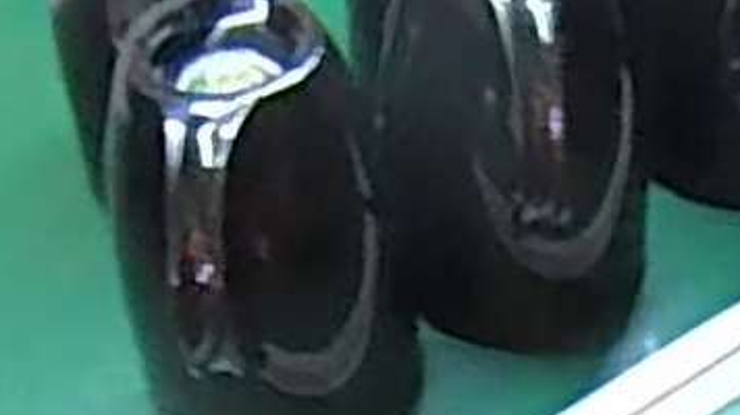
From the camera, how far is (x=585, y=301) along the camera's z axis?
0.73m

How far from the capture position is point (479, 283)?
720 mm

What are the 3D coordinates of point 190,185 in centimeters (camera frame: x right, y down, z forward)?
(-6.5, -0.8, 55.9)

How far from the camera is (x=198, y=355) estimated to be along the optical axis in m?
0.58

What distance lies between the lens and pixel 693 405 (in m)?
0.69

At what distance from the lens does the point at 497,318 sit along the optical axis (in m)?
0.72

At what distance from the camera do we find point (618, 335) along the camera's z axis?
0.73 metres

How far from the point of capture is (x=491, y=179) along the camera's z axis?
0.68 metres

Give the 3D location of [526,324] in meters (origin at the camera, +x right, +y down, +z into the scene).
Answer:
(0.076, 0.057, 0.727)

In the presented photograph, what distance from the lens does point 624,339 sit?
2.414 feet

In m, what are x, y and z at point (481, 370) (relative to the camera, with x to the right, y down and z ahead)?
(0.055, 0.080, 0.740)

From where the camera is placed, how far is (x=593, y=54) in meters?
0.67
